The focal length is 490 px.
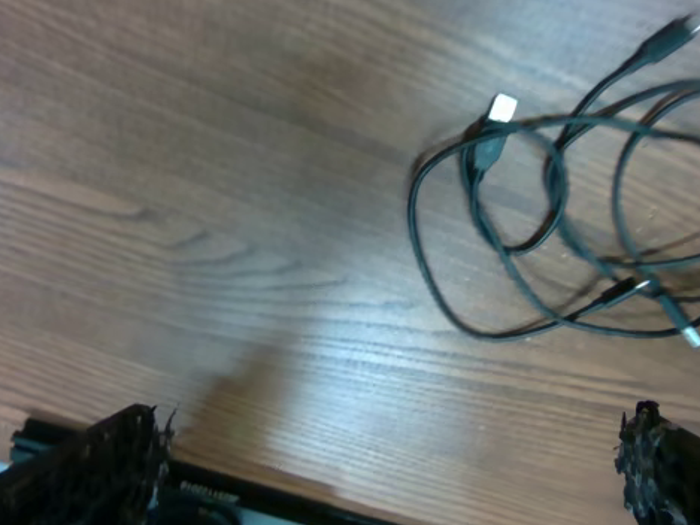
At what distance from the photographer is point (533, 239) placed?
0.294 metres

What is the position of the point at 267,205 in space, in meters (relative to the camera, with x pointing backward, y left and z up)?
(-0.307, 0.050, 0.036)

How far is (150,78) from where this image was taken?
28.5 cm

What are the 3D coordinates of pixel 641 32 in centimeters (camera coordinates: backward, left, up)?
(-24.1, -15.4, 12.2)

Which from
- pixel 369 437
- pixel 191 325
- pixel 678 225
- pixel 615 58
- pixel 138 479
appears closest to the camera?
pixel 138 479

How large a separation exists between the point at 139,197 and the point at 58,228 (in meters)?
0.062

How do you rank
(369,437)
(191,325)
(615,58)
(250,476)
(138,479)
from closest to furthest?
(138,479) < (615,58) < (191,325) < (369,437) < (250,476)

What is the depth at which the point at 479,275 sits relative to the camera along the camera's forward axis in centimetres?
30.8

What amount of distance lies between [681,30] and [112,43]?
0.999 feet

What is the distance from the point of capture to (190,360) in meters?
0.362

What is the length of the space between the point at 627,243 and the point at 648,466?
23.9cm

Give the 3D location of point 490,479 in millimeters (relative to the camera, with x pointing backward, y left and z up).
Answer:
(-378, -112, -174)

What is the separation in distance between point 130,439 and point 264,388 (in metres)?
0.283

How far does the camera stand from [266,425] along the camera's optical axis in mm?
380

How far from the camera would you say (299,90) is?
0.276 meters

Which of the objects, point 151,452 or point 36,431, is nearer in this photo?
point 151,452

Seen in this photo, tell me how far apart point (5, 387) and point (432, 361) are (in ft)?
1.061

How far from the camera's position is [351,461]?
38.5cm

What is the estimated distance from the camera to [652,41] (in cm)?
23.8

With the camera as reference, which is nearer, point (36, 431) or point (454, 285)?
point (454, 285)

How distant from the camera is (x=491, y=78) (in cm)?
26.0

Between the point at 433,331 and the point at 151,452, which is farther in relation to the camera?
the point at 433,331

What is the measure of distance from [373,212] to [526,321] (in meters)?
0.127
